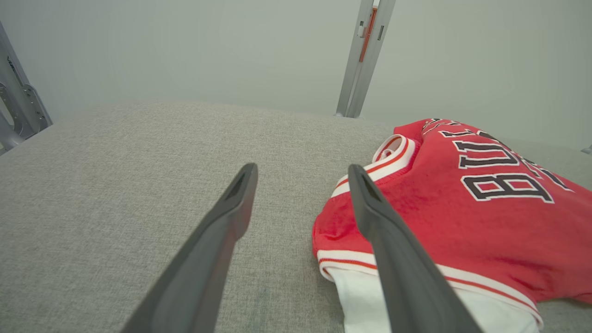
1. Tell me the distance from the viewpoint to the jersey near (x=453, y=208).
It's roughly 179 millimeters from the lens.
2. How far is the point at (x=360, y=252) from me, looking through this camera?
The camera is 161 millimeters from the point at (x=360, y=252).
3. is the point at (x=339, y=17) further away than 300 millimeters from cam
Yes.
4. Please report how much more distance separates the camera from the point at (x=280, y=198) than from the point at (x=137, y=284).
About 72 millimeters further away.
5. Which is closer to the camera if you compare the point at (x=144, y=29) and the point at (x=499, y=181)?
The point at (x=499, y=181) sits closer.
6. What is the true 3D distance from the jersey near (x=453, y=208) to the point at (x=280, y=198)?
It comes to 149 millimeters.
